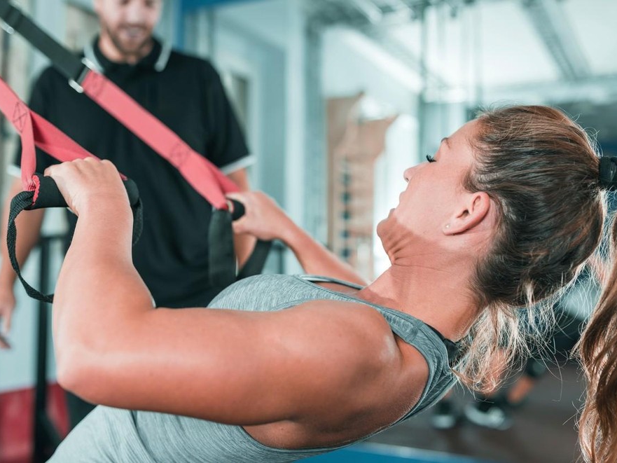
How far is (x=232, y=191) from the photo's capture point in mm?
1203

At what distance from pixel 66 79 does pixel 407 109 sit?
1.94 meters

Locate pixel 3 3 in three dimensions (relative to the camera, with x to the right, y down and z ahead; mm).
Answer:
(-503, -377, 1021)

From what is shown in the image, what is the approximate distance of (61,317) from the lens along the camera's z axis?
2.02ft

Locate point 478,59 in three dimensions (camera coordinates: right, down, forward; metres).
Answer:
(0.83, -0.84, 3.00)

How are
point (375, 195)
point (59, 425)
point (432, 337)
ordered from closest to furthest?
point (432, 337), point (59, 425), point (375, 195)

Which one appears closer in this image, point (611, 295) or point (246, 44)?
point (611, 295)

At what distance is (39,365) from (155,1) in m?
1.38

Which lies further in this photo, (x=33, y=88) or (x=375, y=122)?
(x=375, y=122)

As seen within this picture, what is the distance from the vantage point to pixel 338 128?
325 centimetres

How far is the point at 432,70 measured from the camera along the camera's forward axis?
9.86ft

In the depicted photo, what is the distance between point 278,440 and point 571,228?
1.63ft

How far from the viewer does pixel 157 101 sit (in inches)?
58.8

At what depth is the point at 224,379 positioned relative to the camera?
1.97ft

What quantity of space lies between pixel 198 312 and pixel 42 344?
1.82m

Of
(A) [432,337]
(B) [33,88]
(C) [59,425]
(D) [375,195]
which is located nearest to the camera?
(A) [432,337]

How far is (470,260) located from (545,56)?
10.2ft

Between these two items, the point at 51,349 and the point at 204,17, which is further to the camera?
the point at 204,17

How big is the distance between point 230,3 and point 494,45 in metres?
1.41

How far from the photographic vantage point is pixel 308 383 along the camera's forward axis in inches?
25.4

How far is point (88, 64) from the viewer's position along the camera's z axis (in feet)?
5.04

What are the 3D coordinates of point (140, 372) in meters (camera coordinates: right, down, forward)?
(-0.16, 0.13, 0.58)

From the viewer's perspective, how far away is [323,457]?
99.5 inches
